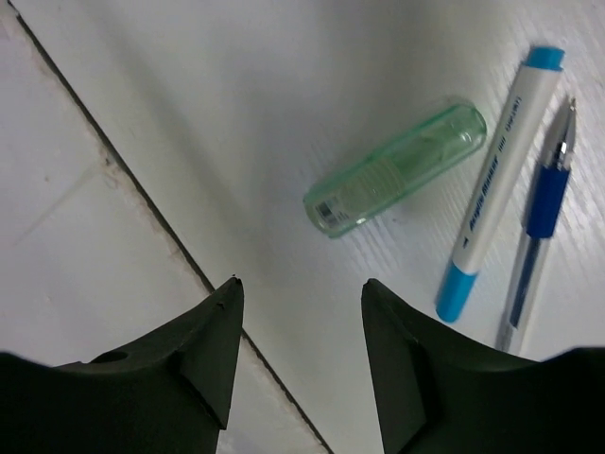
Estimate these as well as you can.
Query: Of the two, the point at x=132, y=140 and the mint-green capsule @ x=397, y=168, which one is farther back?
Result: the point at x=132, y=140
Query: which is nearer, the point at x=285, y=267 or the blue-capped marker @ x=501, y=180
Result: the blue-capped marker @ x=501, y=180
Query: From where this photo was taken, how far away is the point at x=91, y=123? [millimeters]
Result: around 213 millimetres
